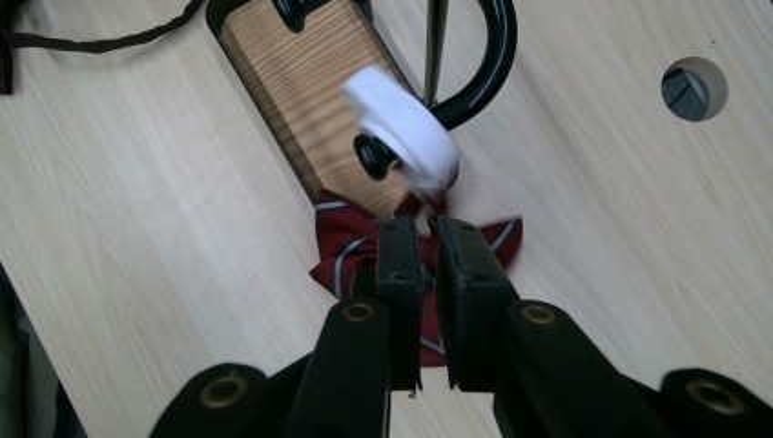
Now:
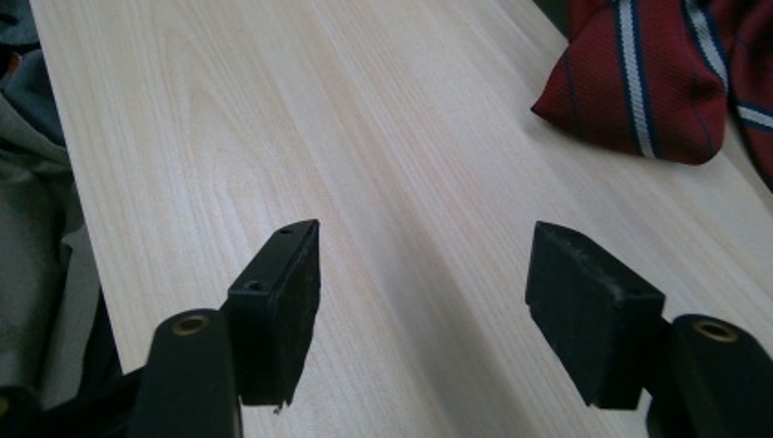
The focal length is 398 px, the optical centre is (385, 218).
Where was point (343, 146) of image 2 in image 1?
[203, 299]
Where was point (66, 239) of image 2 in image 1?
[20, 323]
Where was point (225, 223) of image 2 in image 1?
[135, 346]
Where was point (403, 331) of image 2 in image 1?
hidden
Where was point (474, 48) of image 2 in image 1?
[281, 235]
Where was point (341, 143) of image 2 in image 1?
[202, 296]
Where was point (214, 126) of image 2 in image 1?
[120, 282]
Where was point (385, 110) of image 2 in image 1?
[228, 276]
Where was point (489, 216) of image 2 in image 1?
[285, 342]
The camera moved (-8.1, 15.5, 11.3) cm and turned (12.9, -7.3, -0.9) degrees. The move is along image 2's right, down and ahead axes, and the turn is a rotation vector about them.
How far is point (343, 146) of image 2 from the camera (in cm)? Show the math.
Match in image 1: (203, 299)
Lens distortion: small
Without the rotation = (203, 299) rotated by (-12.9, 7.3, 0.9) degrees = (249, 389)
Shift in y = 389 - 146 = 243 px
Pixels from centre = 389 - 218 = 171 px
Depth = (focal length × move down - pixels from centre × move ahead) / shift = (398 × 15.5 - 171 × 11.3) / 243 = (6169 - 1932.3) / 243 = 4236.7 / 243 = 17.4 cm
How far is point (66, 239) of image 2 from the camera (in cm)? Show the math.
Match in image 1: (20, 323)
Lens distortion: small
Without the rotation = (20, 323) rotated by (-12.9, 7.3, 0.9) degrees = (77, 404)
Shift in y = 404 - 239 = 165 px
Pixels from centre = 404 - 218 = 186 px
Depth = (focal length × move down - pixels from centre × move ahead) / shift = (398 × 15.5 - 186 × 11.3) / 165 = (6169 - 2101.8) / 165 = 4067.2 / 165 = 24.6 cm
